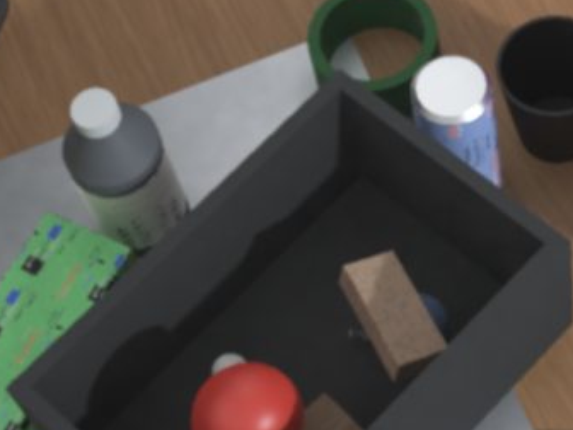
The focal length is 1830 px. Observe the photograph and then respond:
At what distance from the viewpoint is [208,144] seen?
1.34 metres

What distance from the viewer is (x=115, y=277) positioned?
122.7 centimetres

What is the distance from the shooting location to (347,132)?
1.25 metres

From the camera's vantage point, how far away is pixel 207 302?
124.6 centimetres

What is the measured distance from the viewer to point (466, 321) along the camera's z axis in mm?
1240

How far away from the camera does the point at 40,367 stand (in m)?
1.14

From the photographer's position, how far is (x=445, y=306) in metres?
1.25

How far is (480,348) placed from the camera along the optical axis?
1.12 metres
